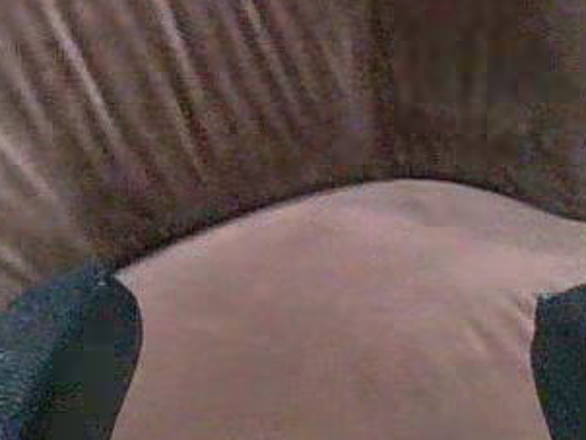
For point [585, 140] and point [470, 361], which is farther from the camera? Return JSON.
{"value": "point [585, 140]"}

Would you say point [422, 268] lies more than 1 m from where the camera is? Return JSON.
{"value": false}

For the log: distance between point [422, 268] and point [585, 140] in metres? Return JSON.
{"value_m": 0.165}

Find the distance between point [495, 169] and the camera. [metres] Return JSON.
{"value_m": 0.733}

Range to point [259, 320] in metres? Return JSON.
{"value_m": 0.654}

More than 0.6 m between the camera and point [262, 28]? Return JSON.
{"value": true}

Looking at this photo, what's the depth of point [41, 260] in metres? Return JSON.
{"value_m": 0.750}

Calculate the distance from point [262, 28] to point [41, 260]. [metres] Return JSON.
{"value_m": 0.304}

